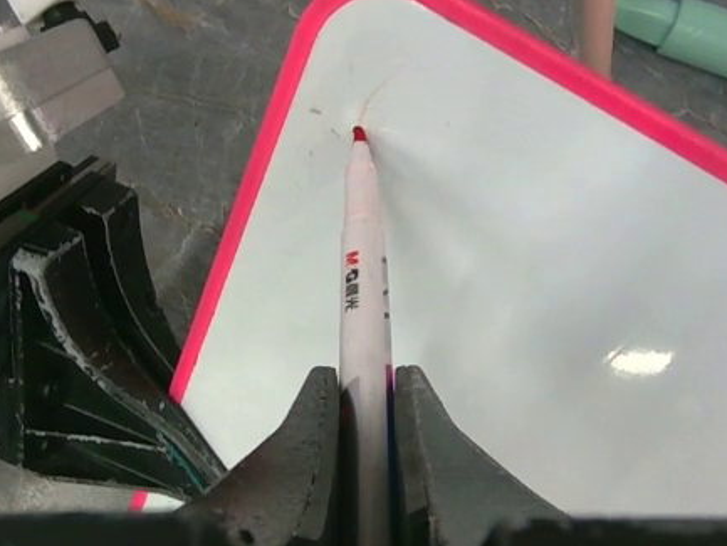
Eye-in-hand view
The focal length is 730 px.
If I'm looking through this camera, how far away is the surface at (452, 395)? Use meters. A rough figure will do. 0.21
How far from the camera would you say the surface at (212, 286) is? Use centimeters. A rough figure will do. 23
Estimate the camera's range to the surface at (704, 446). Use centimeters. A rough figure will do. 19
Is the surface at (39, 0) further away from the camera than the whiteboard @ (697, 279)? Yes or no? Yes
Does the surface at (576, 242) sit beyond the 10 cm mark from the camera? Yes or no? Yes
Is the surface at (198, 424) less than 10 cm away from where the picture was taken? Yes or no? No
